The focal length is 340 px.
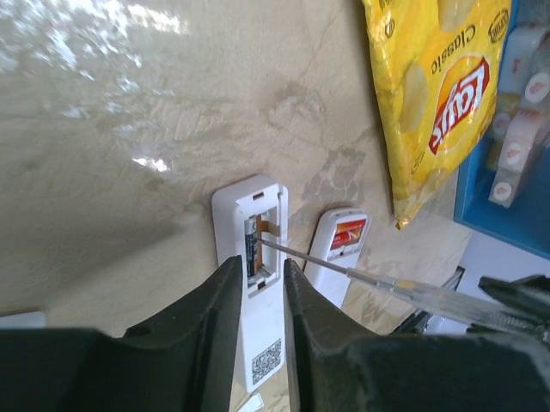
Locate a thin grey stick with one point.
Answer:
[360,276]

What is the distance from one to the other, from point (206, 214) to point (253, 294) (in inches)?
2.14

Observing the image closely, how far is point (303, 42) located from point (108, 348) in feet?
0.545

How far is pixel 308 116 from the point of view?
0.191m

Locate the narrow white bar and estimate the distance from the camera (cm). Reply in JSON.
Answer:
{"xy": [262, 326], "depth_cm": 20.5}

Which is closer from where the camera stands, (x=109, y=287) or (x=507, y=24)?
(x=109, y=287)

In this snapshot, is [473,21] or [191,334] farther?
[473,21]

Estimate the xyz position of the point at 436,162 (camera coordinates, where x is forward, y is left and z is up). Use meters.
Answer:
(0.308, -0.144, 0.043)

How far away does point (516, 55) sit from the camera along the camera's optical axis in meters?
0.345

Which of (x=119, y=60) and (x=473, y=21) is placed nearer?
(x=119, y=60)

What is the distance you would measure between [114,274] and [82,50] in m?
0.087

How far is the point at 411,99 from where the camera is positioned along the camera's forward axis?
0.235 metres

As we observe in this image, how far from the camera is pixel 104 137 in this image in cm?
11.8

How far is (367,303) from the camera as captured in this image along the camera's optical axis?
0.395 meters

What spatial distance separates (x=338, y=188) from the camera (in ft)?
0.803

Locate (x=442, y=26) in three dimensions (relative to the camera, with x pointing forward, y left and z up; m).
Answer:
(0.235, -0.115, 0.130)

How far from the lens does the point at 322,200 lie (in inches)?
9.31

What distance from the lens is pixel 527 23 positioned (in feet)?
1.099

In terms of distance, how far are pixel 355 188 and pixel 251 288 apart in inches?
4.89
